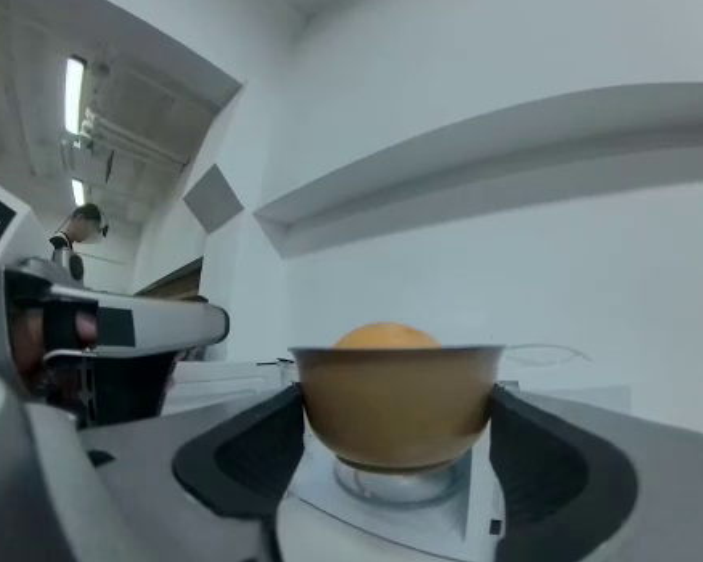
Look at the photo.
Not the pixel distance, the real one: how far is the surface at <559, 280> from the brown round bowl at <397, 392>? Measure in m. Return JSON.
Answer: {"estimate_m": 0.519}
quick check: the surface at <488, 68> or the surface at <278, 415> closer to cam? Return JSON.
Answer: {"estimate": "surface at <278, 415>"}
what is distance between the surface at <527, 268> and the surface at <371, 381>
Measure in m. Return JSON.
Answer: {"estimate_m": 0.518}
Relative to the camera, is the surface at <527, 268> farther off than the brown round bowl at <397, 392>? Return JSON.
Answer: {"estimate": true}
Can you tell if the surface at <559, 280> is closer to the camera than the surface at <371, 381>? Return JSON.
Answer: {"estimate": false}
